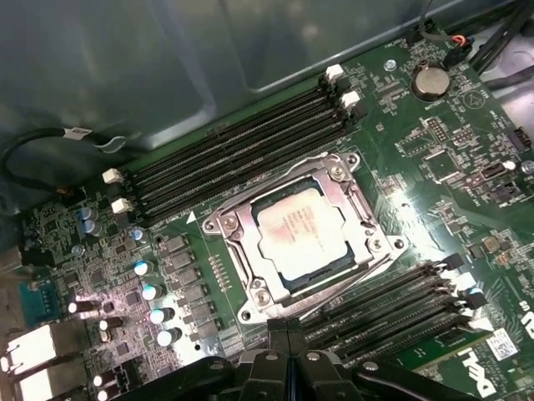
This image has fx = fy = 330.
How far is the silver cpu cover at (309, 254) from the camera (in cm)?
18.7
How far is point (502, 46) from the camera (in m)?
0.21
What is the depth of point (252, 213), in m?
0.19
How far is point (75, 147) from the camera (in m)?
0.18
